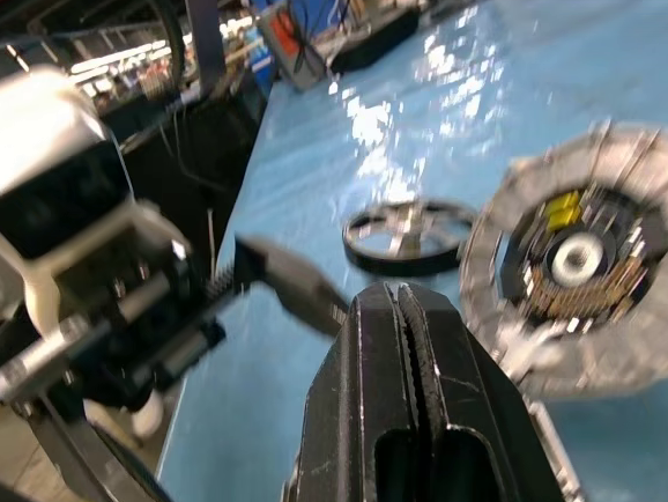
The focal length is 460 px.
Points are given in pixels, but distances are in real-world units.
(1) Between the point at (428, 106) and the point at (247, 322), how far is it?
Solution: 34.6 cm
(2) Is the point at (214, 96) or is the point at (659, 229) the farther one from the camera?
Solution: the point at (214, 96)
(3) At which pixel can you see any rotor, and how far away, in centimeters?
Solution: (407, 235), 27.2 cm
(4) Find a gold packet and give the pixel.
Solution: not in this picture
